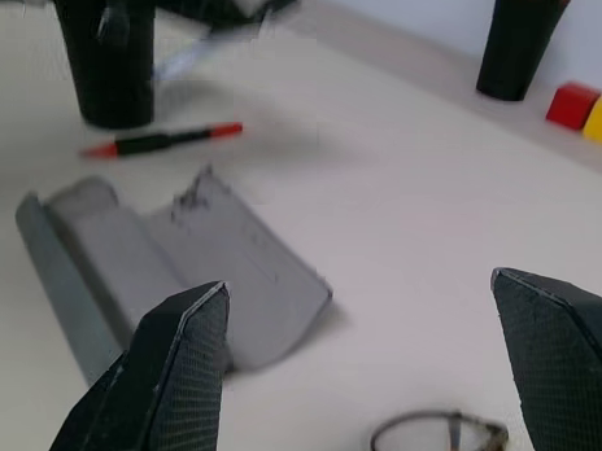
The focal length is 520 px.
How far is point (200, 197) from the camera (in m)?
0.33
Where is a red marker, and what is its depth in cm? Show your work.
Position in the image: (151, 143)
Edges: (82, 154), (242, 127)
Size in pixels = √((242 − 82)² + (154 − 127)²) = 162 px
Real size ≈ 13.3 cm
Depth = focal length × real size / size in pixels = 520 × 13.3 / 162 = 42.7 cm
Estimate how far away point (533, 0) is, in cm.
53.3
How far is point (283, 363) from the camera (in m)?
0.25
